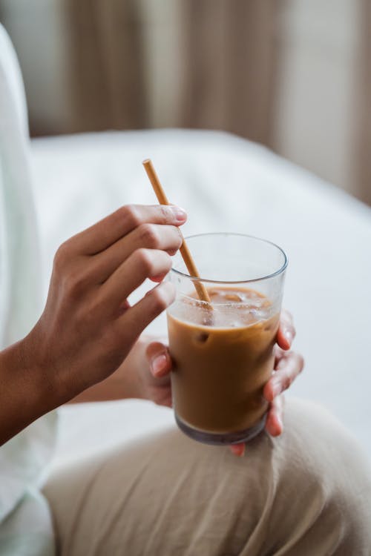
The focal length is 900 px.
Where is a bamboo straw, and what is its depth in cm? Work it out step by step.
Position in the image: (183, 246)
Edges: (146, 160), (208, 302)
Apparent size = sqrt((208 - 146)^2 + (302 - 160)^2) = 155 px
Real size ≈ 9.7 cm
Depth = focal length * real size / apparent size = 900 * 9.7 / 155 = 56.3 cm
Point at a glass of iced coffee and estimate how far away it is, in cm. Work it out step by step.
Position in the image: (224, 336)
Edges: (214, 442), (236, 233)
Apparent size = sqrt((236 - 214)^2 + (442 - 233)^2) = 210 px
Real size ≈ 13.7 cm
Depth = focal length * real size / apparent size = 900 * 13.7 / 210 = 58.7 cm
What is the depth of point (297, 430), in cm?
61.8
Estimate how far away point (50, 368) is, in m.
0.525
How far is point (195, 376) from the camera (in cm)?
58.8
